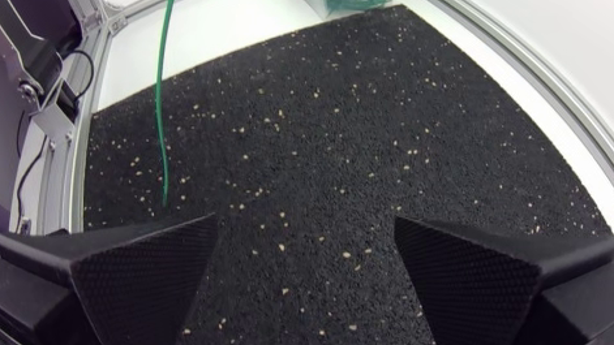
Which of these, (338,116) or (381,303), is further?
(338,116)

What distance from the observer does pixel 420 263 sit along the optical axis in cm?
8.6

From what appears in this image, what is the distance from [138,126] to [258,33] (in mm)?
257

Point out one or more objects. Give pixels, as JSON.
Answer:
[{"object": "tie", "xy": [160, 72]}]

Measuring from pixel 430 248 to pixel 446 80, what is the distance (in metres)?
0.350

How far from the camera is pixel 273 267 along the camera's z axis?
259 mm

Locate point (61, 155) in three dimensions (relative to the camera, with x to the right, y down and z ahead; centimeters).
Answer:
(-36.2, -1.5, 32.7)

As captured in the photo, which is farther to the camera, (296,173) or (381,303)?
(296,173)

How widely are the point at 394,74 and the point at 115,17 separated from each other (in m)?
0.672

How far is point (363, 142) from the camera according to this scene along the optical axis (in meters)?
0.319

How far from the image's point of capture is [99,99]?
17.01 inches

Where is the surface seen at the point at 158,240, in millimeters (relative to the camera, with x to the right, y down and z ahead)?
(-38, 18, 69)

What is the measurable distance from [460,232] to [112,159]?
1.344ft

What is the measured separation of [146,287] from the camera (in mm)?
64

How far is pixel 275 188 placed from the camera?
300 millimetres

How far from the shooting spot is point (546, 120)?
321 mm

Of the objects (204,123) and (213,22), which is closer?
(204,123)

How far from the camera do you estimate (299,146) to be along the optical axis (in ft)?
1.063
